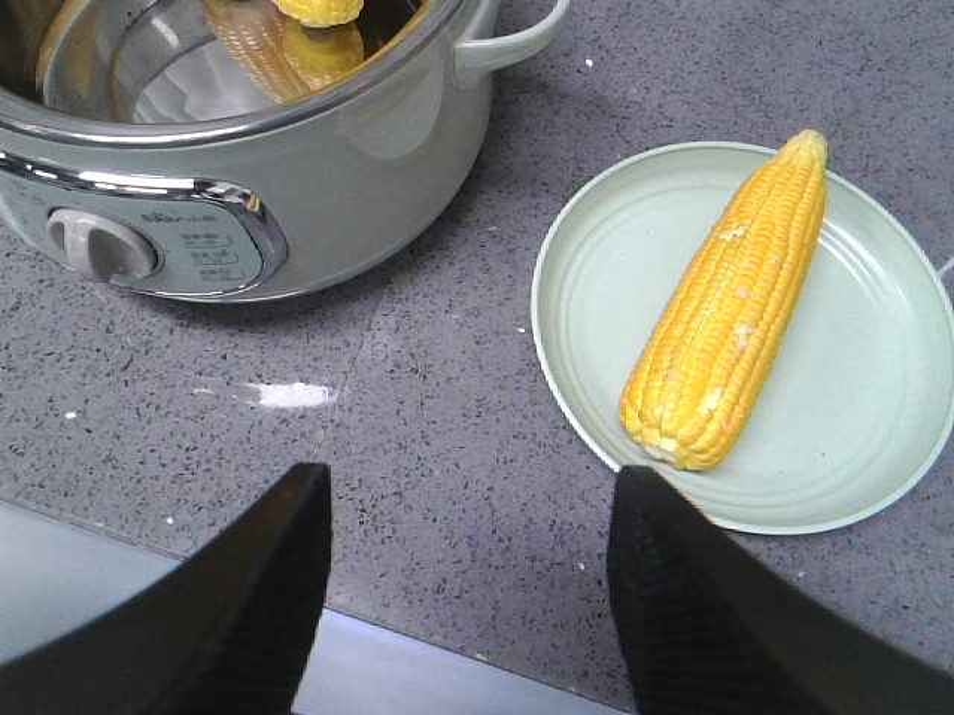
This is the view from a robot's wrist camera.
In this image, the farther of the green plate at (853,416) and the electric pot at (167,178) from the gripper's fingertips is the green plate.
In the frame, the green plate at (853,416) relative to the corn is on the right.
The answer for where the corn is vertically in the image relative to the electric pot at (167,178) is down.
